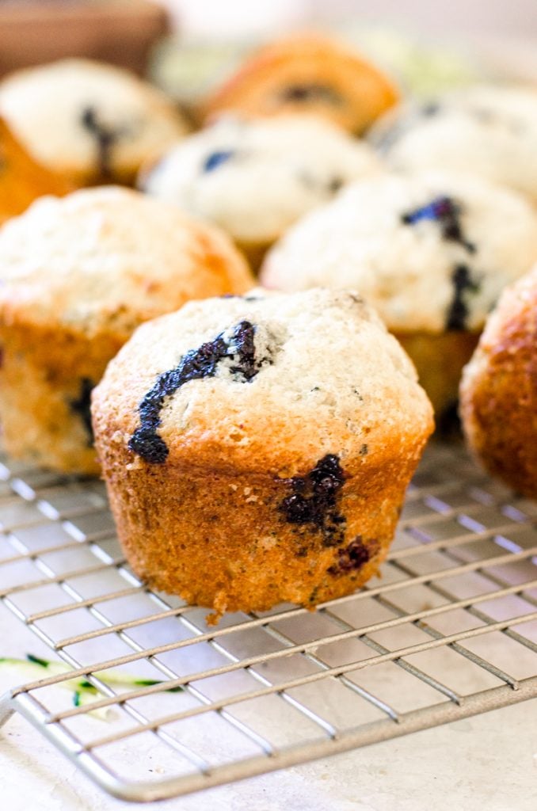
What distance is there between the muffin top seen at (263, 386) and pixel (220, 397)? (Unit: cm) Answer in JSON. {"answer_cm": 0.9}
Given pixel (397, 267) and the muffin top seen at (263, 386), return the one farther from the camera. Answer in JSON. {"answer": "pixel (397, 267)"}
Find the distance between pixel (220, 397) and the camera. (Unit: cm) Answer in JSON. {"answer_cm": 30.2}
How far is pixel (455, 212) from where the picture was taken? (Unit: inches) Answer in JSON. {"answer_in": 15.7}
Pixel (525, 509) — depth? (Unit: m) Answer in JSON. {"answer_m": 0.375}
